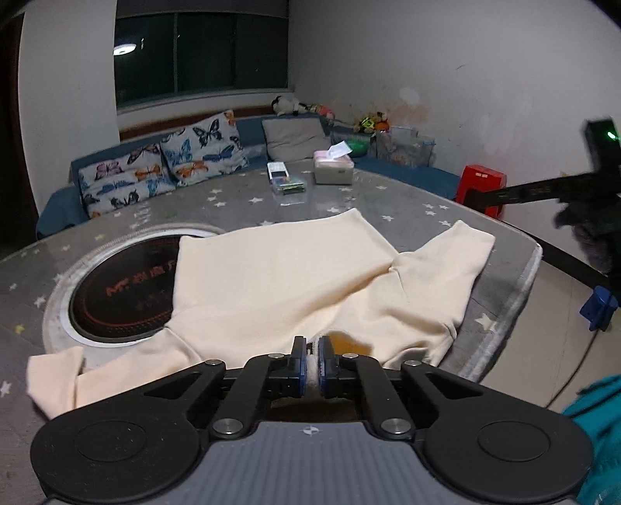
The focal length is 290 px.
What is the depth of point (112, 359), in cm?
20.2
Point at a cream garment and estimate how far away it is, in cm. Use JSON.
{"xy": [251, 290], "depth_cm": 26.1}
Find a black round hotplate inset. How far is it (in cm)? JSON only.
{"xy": [124, 300], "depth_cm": 26.7}
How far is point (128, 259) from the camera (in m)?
0.330
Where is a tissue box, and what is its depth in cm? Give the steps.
Position in the image: (337, 171)
Endpoints: (314, 167), (352, 168)
Span in the image = sqrt((352 - 314)^2 + (168 - 167)^2) = 38 px
Actual span ≈ 7.4 cm
Depth = focal length * actual span / span in the image = 290 * 7.4 / 38 = 56.5 cm
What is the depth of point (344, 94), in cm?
249.4
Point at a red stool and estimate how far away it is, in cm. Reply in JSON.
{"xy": [479, 178], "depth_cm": 158.5}
